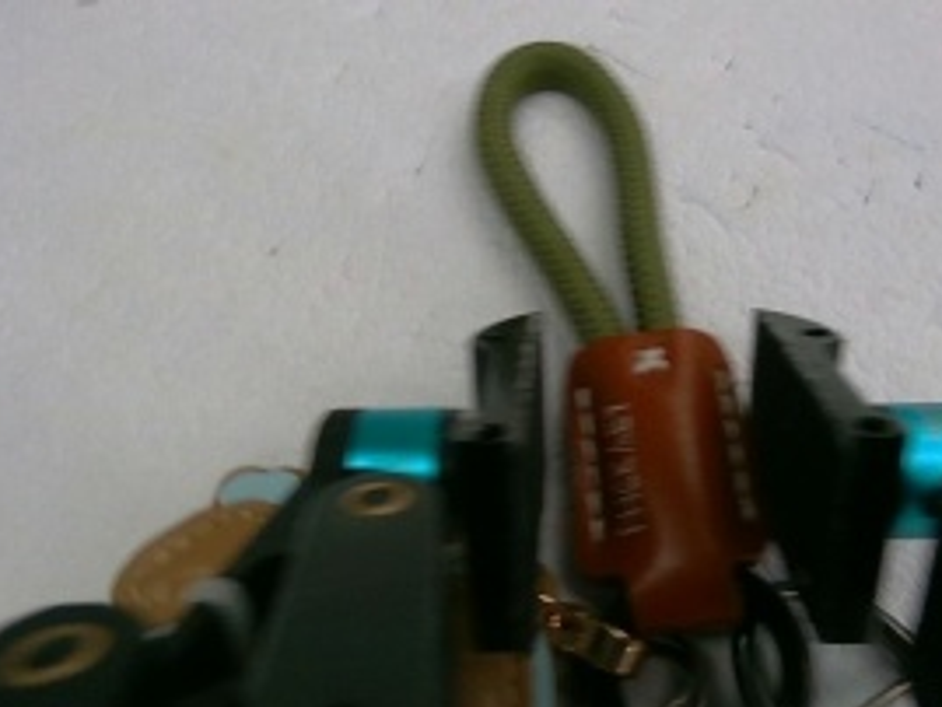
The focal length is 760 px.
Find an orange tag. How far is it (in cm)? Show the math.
Pixel: (667, 533)
Edge pixels: (654, 334), (675, 631)
Size in pixels = sqrt((675 - 654)^2 + (631 - 334)^2) = 298 px
Actual size ≈ 3.7 cm
Distance from the camera = focal length * actual size / size in pixels = 760 * 3.7 / 298 = 9.4 cm
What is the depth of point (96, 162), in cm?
12.5
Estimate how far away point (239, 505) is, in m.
0.091
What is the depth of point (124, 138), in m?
0.127
